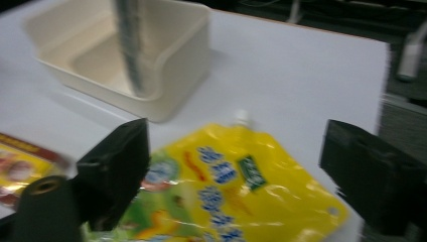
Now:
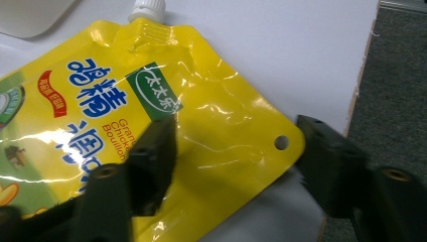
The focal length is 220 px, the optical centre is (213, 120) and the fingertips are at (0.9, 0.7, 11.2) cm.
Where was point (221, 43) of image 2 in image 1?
[285, 145]
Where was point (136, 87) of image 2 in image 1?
[240, 168]
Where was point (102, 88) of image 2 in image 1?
[221, 166]
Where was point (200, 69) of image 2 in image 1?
[277, 161]
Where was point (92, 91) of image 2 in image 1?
[215, 167]
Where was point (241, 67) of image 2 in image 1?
[300, 162]
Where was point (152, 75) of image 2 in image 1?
[249, 161]
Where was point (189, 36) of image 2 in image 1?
[268, 140]
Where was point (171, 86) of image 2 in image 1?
[261, 169]
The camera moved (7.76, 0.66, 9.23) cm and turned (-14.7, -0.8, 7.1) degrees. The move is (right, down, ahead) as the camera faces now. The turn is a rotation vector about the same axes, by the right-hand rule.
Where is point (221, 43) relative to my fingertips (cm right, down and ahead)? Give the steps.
In image 1: (285, 145)
Lens distortion: small
With the camera's turn undone = (285, 145) rotated by (14.7, 0.8, -7.1) degrees = (288, 79)
Disparity in x = 288 - 221 = 67 px
Pixels from centre = 288 - 213 = 75 px
Depth = (focal length × move right - pixels from centre × move ahead) / disparity = (220 × 7.76 - 75 × 9.23) / 67 = (1707.2 - 692.25) / 67 = 1014.95 / 67 = 15.1 cm
Right of the camera = (x - centre x) × depth / focal length = (221 - 213) × 15.1 / 220 = 0.5 cm
Down from the camera = (y - centre y) × depth / focal length = (43 - 120) × 15.1 / 220 = -5.3 cm
Offset = (right, down, depth) - fingertips = (0.5, -5.3, 15.1) - (0.9, 0.7, 11.2) = (-0.4, -6.0, 3.9) cm
Between the fingers? no
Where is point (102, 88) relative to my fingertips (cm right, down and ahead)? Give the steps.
In image 1: (221, 166)
Lens distortion: small
With the camera's turn undone = (221, 166) rotated by (14.7, 0.8, -7.1) degrees = (226, 108)
Disparity in x = 226 - 102 = 124 px
Pixels from centre = 226 - 213 = 13 px
Depth = (focal length × move right - pixels from centre × move ahead) / disparity = (220 × 7.76 - 13 × 9.23) / 124 = (1707.2 - 119.99) / 124 = 1587.21 / 124 = 12.8 cm
Right of the camera = (x - centre x) × depth / focal length = (102 - 213) × 12.8 / 220 = -6.5 cm
Down from the camera = (y - centre y) × depth / focal length = (88 - 120) × 12.8 / 220 = -1.9 cm
Offset = (right, down, depth) - fingertips = (-6.5, -1.9, 12.8) - (0.9, 0.7, 11.2) = (-7.4, -2.6, 1.6) cm
Between the fingers? no
